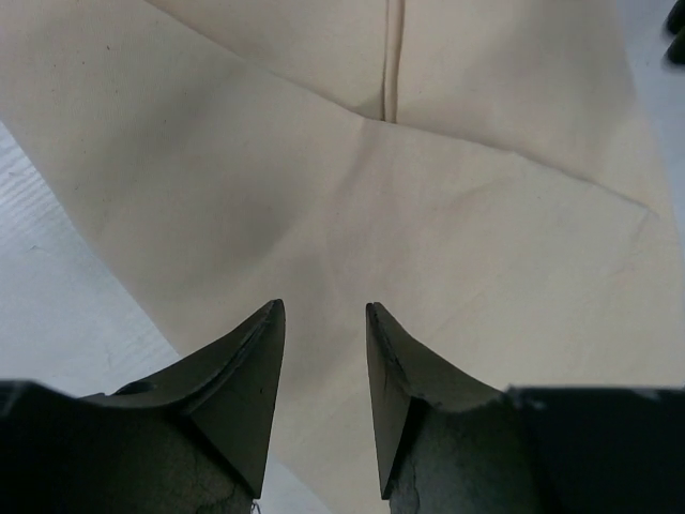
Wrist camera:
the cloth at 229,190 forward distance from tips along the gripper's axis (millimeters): 68
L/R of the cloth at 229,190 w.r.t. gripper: left
